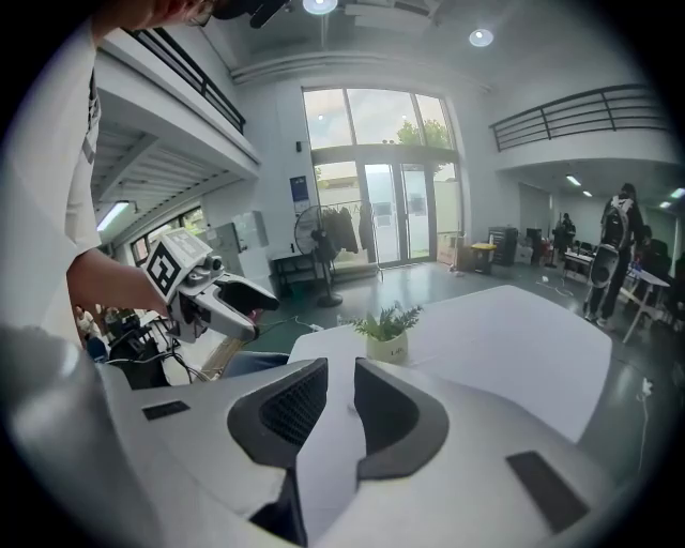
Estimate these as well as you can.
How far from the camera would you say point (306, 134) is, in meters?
2.527 m
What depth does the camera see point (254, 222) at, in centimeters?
255.1 cm
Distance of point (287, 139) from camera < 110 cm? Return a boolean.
False
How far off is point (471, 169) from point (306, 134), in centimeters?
404.0 cm
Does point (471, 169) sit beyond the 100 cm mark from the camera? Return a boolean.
True
